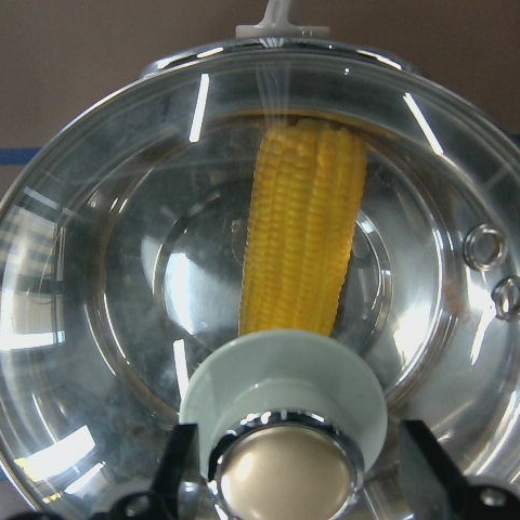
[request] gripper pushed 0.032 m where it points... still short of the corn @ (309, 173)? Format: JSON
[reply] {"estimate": true}
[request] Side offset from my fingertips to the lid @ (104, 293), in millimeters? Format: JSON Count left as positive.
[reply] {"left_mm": 94}
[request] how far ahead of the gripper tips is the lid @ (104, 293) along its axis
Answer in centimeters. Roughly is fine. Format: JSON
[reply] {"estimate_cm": 11}
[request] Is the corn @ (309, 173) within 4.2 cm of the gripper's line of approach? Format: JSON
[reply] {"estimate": false}
